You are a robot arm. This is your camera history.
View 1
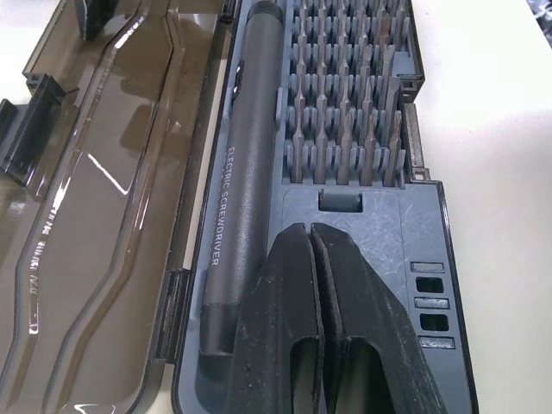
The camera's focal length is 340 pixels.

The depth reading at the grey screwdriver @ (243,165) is 4.3 in.
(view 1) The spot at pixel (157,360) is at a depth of 3.9 in.
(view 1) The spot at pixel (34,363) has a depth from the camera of 4.2 in.
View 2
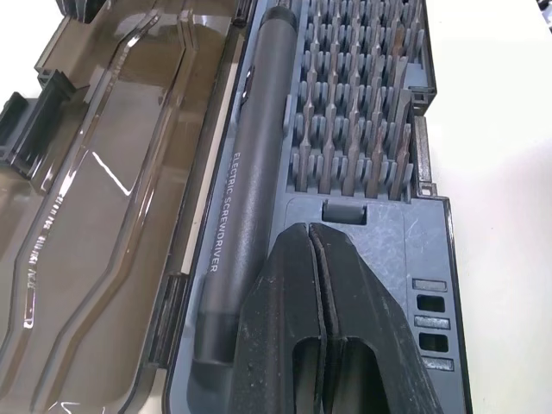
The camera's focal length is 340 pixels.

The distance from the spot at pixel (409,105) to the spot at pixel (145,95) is 4.7 in.
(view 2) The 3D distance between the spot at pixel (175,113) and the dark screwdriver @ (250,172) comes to 2.7 in.
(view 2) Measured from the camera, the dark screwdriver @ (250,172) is 4.1 in away.
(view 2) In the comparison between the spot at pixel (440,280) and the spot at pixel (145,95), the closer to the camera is the spot at pixel (440,280).
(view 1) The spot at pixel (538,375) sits 4.1 in from the camera.
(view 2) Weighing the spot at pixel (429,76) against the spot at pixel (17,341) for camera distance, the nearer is the spot at pixel (17,341).
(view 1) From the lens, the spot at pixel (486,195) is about 5.2 in away.
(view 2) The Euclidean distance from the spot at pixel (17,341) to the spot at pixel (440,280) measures 5.3 in.
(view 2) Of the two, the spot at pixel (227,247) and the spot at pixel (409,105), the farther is the spot at pixel (409,105).
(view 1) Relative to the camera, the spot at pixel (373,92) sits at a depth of 5.2 in.
